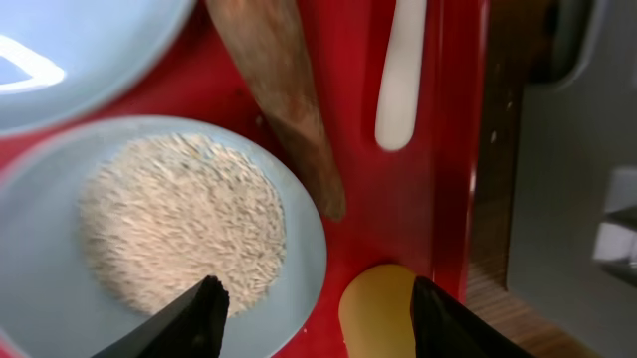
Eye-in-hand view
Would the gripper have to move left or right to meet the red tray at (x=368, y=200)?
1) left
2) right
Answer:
2
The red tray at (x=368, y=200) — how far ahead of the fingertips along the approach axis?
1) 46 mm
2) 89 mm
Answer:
2
